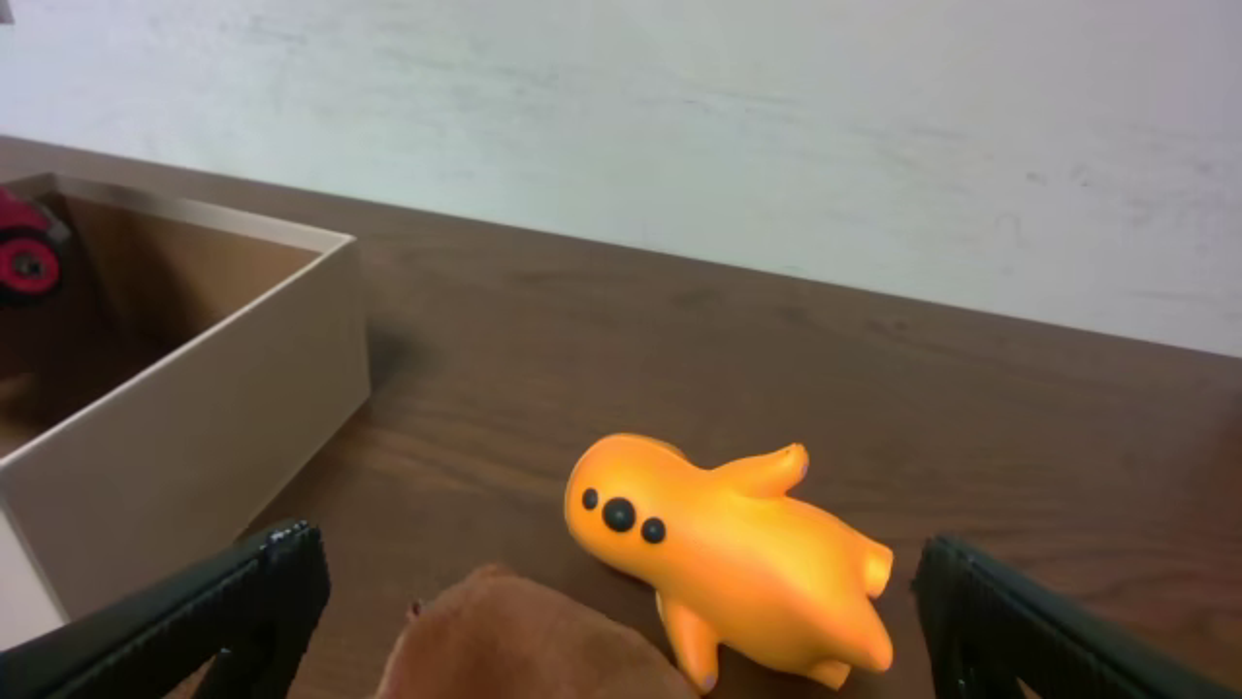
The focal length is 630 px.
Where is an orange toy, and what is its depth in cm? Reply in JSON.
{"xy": [761, 569], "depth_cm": 23.6}
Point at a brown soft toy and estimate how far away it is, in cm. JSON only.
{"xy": [501, 641], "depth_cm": 19.3}
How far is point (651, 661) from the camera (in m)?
0.191
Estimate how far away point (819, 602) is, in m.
0.226
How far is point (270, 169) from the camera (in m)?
0.631
